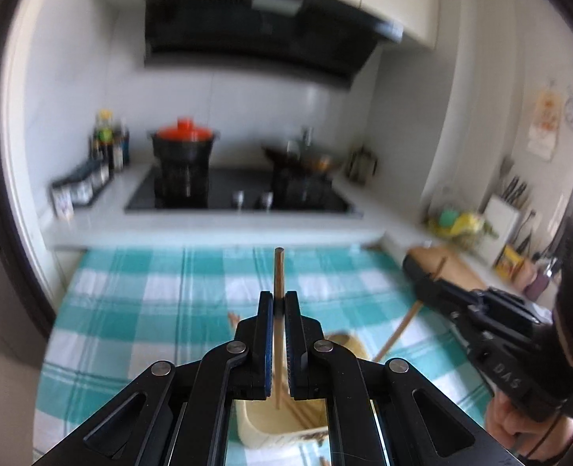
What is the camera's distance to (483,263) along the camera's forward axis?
71.6cm

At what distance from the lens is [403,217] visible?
91.1 cm

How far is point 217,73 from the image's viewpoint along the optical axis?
833mm

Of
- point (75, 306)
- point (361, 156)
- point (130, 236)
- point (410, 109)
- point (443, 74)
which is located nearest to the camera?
point (75, 306)

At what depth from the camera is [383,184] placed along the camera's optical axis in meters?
1.051

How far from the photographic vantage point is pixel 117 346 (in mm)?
308

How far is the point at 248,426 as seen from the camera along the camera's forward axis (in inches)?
7.27

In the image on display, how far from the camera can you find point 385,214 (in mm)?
892

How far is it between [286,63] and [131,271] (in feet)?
2.987

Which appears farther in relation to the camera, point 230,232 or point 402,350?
point 230,232

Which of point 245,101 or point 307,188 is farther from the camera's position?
point 245,101

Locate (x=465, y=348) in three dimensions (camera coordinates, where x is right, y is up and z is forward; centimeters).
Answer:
(44.3, -27.9, 42.6)

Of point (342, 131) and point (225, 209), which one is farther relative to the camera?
point (342, 131)

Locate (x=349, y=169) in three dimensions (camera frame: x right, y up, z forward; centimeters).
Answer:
(32.4, 32.7, 119.9)

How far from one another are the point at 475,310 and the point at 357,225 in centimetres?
65.8

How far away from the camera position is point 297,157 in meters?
0.729

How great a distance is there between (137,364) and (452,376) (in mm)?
610

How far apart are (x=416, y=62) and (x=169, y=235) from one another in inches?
45.27

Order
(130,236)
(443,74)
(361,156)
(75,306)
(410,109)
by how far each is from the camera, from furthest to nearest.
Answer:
(361,156), (410,109), (443,74), (130,236), (75,306)

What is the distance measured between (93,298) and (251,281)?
13.96 inches

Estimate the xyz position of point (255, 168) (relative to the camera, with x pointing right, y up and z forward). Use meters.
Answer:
(-0.136, 0.285, 1.045)

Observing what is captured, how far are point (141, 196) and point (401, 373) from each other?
2.543 feet

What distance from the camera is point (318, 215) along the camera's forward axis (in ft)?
2.477
